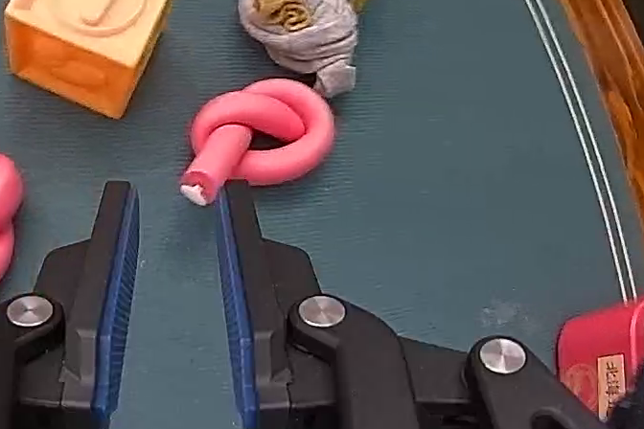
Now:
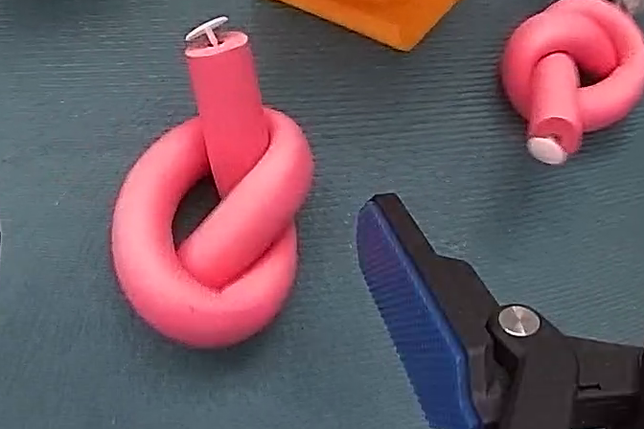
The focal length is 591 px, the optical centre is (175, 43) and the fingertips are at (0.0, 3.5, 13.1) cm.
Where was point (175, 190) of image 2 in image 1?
out of view
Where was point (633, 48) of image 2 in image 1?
[319, 120]
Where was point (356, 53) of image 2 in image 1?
[81, 118]
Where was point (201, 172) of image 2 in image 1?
out of view
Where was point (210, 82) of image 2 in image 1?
out of view
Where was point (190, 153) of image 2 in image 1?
out of view
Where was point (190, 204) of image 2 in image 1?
out of view
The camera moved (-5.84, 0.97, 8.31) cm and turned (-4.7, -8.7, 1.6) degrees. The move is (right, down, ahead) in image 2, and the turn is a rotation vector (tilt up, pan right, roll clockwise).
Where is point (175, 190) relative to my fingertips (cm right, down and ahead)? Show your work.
Match in image 1: out of view, so can't triangulate
Depth by eye ≈ 14.2 cm
Right of the camera = (x − centre x) × depth ÷ focal length = (175 − 175) × 14.2 ÷ 591 = 0.0 cm
Down from the camera = (y − centre y) × depth ÷ focal length = (190 − 43) × 14.2 ÷ 591 = 3.5 cm
Offset = (right, down, depth) − fingertips = (0.0, 3.5, 14.2) − (0.0, 3.5, 13.1) = (0.0, 0.0, 1.1) cm
Between the fingers? maybe
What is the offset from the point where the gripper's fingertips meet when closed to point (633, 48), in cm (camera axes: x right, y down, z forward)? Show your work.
Match in image 1: (319, 120)
Lens distortion: too large to triangulate
Depth by eye ≈ 16.1 cm
Right of the camera ≈ 16.0 cm
Down from the camera ≈ 0.2 cm
Offset = (right, down, depth) − fingertips = (16.0, 0.2, 16.1) − (0.0, 3.5, 13.1) = (16.0, -3.3, 3.0) cm
Between the fingers? no
